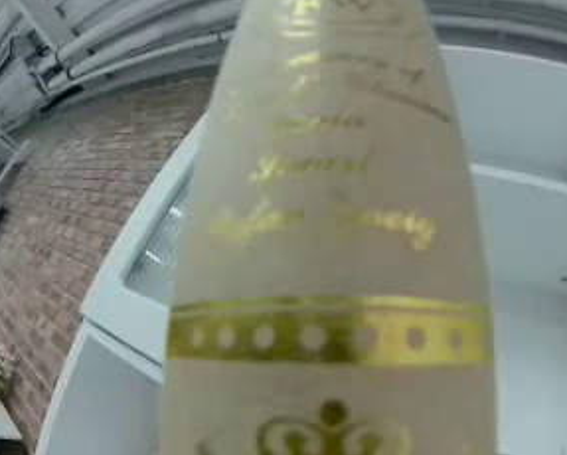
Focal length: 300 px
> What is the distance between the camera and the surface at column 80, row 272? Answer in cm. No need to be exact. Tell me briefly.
Around 99 cm.
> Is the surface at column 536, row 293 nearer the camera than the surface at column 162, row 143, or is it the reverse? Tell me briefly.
It's the surface at column 536, row 293.
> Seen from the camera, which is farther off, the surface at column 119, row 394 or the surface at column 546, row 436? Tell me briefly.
Farther: the surface at column 119, row 394
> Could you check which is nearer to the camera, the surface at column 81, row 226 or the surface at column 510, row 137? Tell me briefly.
Looks like the surface at column 510, row 137.
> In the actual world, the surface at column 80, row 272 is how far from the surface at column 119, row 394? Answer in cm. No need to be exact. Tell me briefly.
They're about 74 cm apart.
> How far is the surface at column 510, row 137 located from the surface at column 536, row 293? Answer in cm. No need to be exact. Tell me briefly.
Roughly 33 cm in a straight line.
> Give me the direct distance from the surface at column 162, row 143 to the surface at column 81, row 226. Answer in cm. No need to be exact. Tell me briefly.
Around 46 cm.
